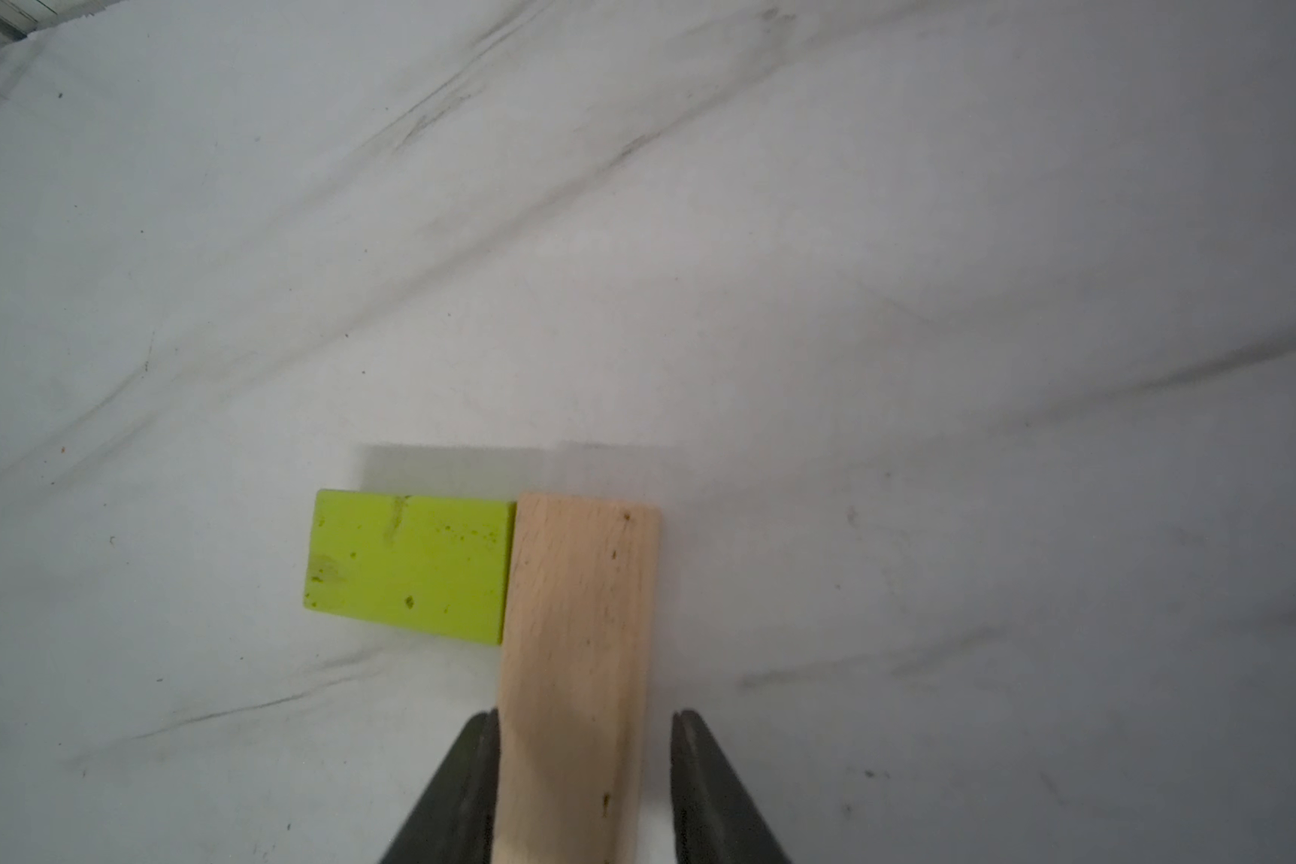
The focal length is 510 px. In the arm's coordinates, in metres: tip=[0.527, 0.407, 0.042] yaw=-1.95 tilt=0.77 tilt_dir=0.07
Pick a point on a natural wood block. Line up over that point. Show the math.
Natural wood block: pixel (585, 543)
Where the gripper would land: (587, 740)
Gap right in the picture ≈ 0.002 m
Gap up in the picture ≈ 0.034 m
Picture right, in the arm's axes = (cos(yaw), sin(yaw)) = (cos(-1.95), sin(-1.95)) = (-0.370, -0.929)
Picture up, in the arm's axes = (-sin(yaw), cos(yaw)) = (0.929, -0.370)
Move = gap right * picture right + gap up * picture up = 0.002 * (-0.370, -0.929) + 0.034 * (0.929, -0.370) = (0.031, -0.014) m
Target = tip + move = (0.527, 0.407) + (0.031, -0.014) = (0.558, 0.393) m
Distance to move = sqrt(0.031^2 + (-0.014)^2) = 0.034 m
Lined up before the move (within 0.02 m)? 0.034 >= 0.02, so no
